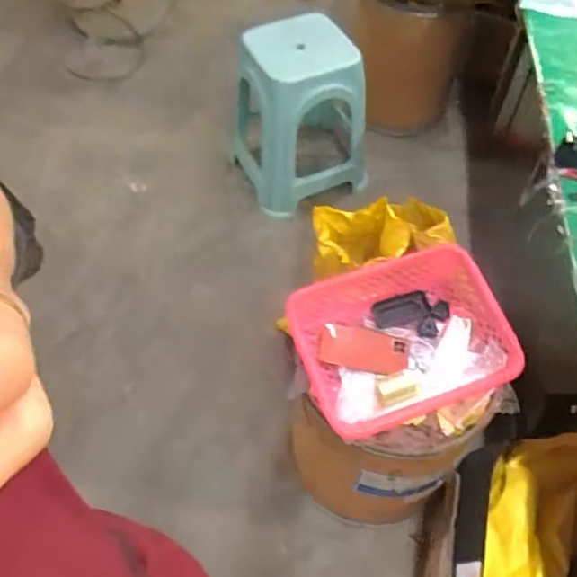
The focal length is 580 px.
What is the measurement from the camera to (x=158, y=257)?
168.0 cm

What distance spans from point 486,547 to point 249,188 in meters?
1.155

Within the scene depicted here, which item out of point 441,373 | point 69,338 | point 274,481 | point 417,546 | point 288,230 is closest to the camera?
point 441,373

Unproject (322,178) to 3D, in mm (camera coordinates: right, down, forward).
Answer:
(97, -318, 1664)

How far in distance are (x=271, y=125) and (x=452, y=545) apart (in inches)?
45.58

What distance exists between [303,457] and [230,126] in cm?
103.0

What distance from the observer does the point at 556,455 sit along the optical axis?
3.350ft

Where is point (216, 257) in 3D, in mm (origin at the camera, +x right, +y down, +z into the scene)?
(-211, -91, 1684)

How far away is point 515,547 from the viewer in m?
0.972

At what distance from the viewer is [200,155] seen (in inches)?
70.75

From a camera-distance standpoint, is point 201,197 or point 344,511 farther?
point 201,197

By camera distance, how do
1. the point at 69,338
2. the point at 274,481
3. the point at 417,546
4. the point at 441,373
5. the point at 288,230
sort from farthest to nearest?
the point at 288,230
the point at 69,338
the point at 274,481
the point at 417,546
the point at 441,373

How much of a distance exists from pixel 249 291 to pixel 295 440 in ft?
1.519

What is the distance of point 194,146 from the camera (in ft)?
5.962

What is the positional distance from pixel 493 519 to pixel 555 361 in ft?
1.977

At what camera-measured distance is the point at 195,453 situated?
142.8cm

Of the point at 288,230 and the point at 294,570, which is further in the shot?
the point at 288,230

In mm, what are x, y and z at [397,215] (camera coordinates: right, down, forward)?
(240, -161, 1268)

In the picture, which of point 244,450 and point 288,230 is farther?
point 288,230

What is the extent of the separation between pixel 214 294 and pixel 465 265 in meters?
0.820

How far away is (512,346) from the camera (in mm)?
964

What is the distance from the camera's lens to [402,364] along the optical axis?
1.012 m

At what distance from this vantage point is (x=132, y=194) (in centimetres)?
172.0
